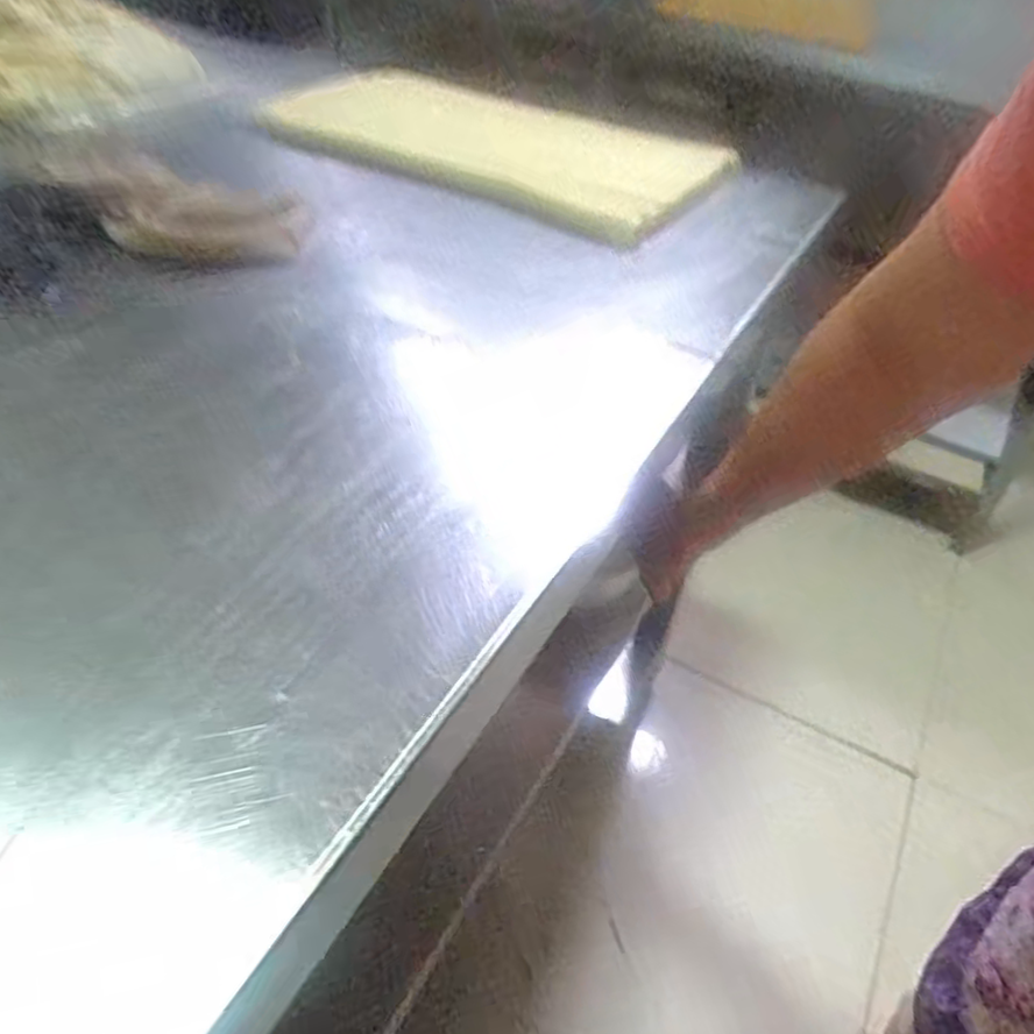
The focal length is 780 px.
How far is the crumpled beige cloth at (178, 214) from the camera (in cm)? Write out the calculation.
Edges: (43, 168), (304, 241)
True size ~ 19.6 cm
Size in the image = sqrt((304 - 43)**2 + (241 - 168)**2) = 271 px
Distance = focal length * true size / size in the image = 780 * 19.6 / 271 = 56.4 cm
